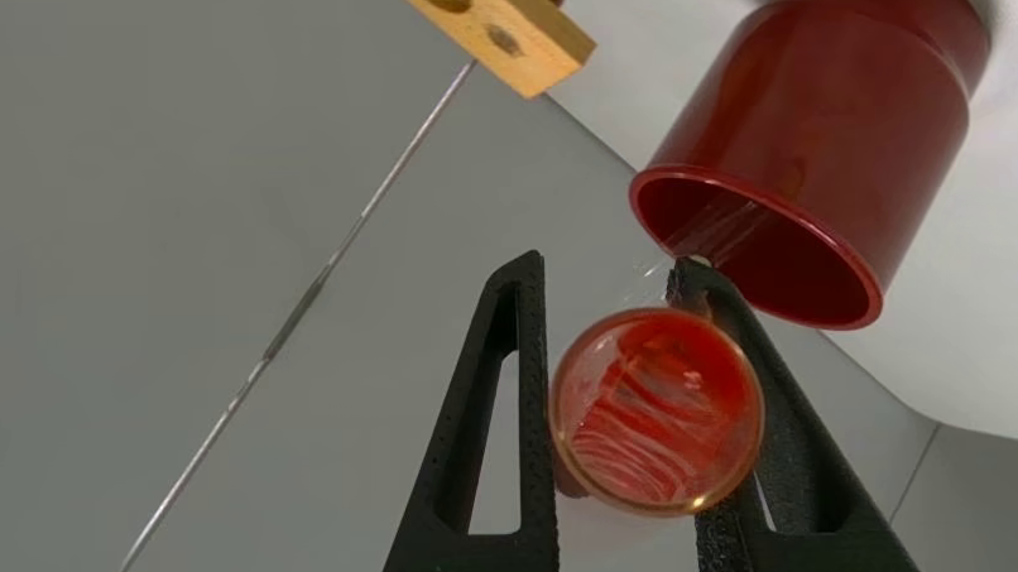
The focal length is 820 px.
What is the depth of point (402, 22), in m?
0.408
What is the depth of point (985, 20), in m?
0.238
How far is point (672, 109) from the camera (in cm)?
38.1
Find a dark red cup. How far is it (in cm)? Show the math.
Position in the image: (812, 143)
Edges: (717, 58), (933, 196)
Size in the image = √((933 - 717)² + (196 - 58)²) = 256 px
Actual size ≈ 7.3 cm
Distance = focal length · actual size / size in the image = 820 · 7.3 / 256 = 23.4 cm
